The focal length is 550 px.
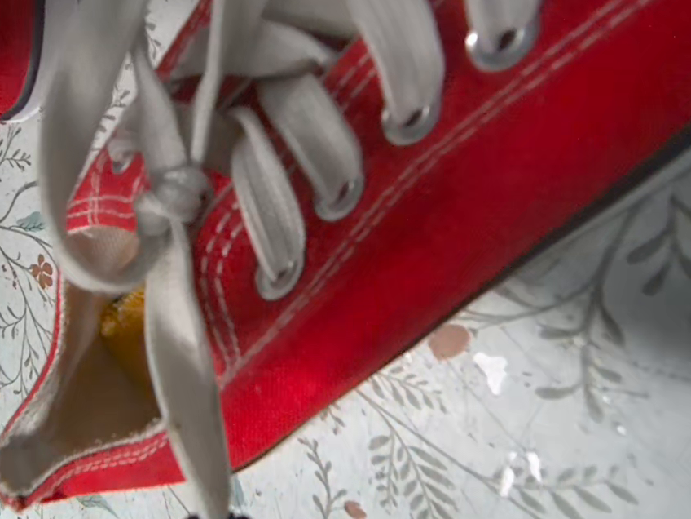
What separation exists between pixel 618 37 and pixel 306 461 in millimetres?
134

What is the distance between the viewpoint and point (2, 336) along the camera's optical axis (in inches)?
9.96

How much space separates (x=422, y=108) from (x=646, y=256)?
2.37 inches

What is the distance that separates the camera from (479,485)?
151mm

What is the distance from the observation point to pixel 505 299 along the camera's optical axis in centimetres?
13.9

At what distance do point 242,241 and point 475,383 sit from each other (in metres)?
0.075

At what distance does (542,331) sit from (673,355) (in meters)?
0.023

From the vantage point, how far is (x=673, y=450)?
0.428ft

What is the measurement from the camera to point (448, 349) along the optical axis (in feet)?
0.483

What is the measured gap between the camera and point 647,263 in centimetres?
12.5

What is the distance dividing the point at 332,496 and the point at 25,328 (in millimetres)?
168

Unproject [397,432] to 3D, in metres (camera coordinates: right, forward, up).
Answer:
(0.012, 0.159, -0.044)

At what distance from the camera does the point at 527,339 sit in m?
0.139

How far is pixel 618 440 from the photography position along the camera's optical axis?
135 mm

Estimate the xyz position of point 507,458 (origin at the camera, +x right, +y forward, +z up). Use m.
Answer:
(0.037, 0.146, -0.044)

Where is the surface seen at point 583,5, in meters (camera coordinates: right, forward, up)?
(0.033, 0.087, 0.034)

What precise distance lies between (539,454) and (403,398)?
3.3cm

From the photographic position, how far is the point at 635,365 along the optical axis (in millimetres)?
130
